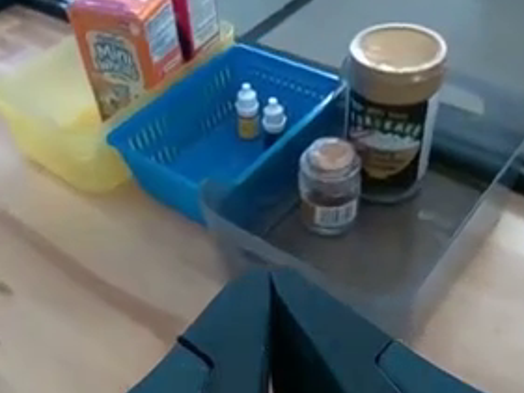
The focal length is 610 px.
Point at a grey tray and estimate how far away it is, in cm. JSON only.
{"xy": [386, 265], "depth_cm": 40.1}
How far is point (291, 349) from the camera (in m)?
0.08
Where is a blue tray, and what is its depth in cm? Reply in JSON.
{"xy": [179, 144], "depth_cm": 49.5}
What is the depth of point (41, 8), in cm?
72.4
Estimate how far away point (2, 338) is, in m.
0.39
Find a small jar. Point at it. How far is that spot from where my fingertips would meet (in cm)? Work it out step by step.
Where the fingertips would meet: at (281, 298), depth: about 10.9 cm
Small jar: at (329, 162), depth: about 38.7 cm
Ahead = object depth - fingertip depth = 38.7 - 10.9 = 27.8 cm
Right of the fingertips: about 5.7 cm
Down from the fingertips: about -3.8 cm
Distance = sqrt(ahead^2 + right^2 + down^2) = sqrt(27.8^2 + 5.7^2 + (-3.8)^2) = 28.6 cm
